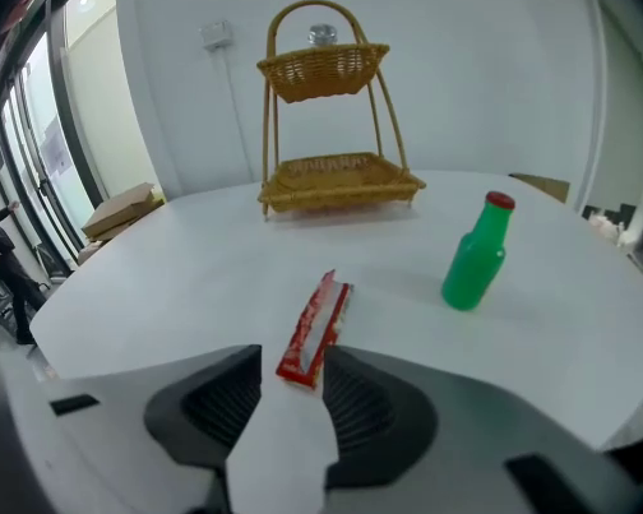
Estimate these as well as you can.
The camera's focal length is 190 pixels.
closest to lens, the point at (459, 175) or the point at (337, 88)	The point at (337, 88)
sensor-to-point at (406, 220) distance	27.4 cm
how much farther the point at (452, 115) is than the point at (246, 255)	28.1 cm
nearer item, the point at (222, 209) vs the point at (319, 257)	The point at (319, 257)
